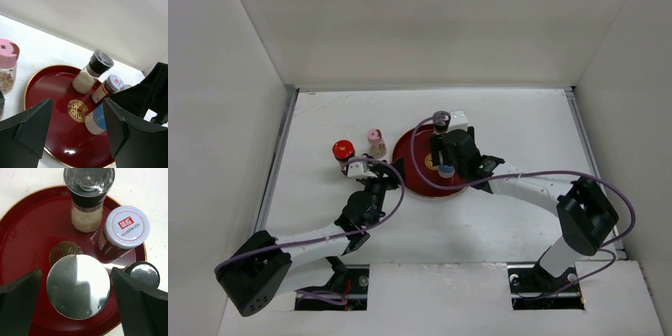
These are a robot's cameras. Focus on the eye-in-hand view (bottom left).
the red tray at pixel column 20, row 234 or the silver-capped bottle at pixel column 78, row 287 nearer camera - The silver-capped bottle.
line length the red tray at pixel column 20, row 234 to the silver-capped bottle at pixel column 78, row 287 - 222 millimeters.
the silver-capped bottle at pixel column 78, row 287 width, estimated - 55 millimeters.
